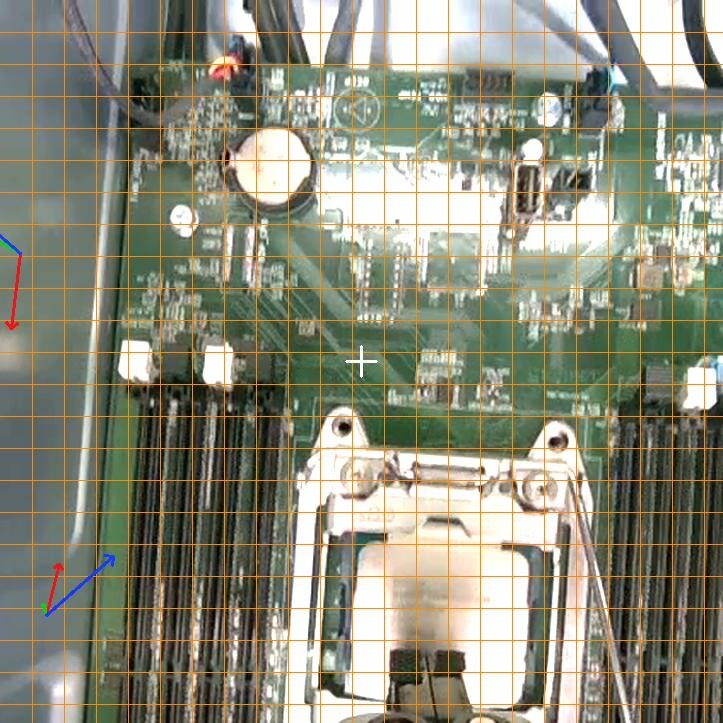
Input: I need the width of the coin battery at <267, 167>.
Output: 22 mm
